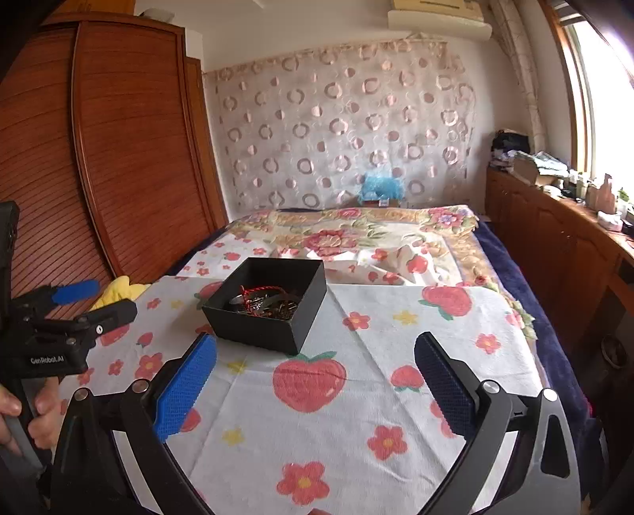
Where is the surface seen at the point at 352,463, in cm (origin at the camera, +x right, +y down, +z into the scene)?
(3.1, 16.4, 15.3)

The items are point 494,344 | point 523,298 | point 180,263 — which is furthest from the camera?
point 180,263

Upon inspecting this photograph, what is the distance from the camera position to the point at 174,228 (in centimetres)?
105.8

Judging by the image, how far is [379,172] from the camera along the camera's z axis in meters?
1.888

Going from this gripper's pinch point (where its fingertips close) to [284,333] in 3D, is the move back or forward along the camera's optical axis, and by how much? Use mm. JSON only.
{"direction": "forward", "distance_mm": 122}

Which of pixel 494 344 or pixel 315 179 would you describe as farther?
pixel 315 179

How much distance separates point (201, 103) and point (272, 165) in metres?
0.953

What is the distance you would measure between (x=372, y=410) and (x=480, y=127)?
2194mm

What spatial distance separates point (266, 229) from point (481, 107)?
1960 mm

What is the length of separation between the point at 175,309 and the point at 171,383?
363mm

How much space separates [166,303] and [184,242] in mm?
866

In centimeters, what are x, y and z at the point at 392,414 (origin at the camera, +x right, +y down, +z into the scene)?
(7.1, 13.6, 18.8)

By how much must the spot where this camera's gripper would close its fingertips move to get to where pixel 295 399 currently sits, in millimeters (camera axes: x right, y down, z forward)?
(-22, 96, 89)

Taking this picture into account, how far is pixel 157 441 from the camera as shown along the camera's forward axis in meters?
0.041

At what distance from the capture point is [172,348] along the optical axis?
0.950 feet

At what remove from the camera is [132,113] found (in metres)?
0.673

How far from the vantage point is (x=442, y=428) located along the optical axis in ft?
0.535

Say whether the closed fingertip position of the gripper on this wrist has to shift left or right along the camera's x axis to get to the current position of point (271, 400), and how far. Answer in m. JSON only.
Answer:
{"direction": "left", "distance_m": 0.047}

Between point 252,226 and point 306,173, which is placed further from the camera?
point 306,173

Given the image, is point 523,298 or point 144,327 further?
point 523,298

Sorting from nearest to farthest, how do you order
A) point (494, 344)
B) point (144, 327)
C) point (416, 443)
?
point (416, 443)
point (494, 344)
point (144, 327)

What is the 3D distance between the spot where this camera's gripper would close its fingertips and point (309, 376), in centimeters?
13.8

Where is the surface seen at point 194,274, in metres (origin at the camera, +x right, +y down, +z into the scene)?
(-0.471, 0.028, 0.864)

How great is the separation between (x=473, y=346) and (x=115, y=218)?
1117 millimetres

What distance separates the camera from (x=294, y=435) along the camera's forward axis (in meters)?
0.184

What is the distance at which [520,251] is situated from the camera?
120.2cm

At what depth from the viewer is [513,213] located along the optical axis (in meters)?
1.271
